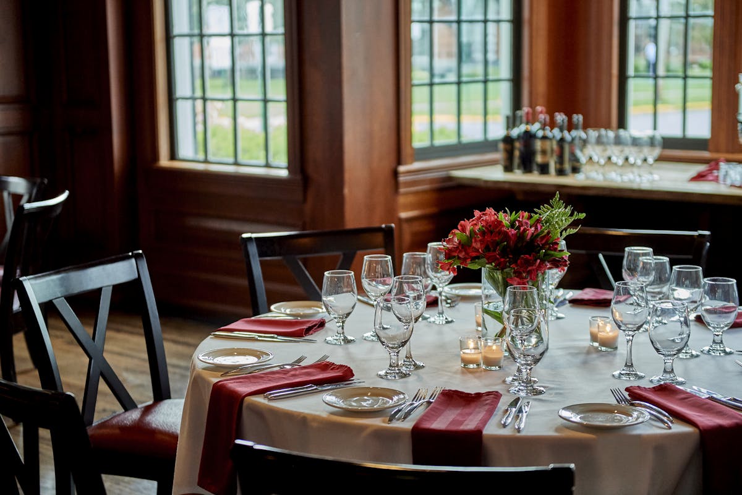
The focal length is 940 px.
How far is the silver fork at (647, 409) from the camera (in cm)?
171.9
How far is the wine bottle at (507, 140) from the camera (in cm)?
485.2
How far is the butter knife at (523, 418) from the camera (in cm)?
168.8
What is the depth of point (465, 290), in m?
2.680
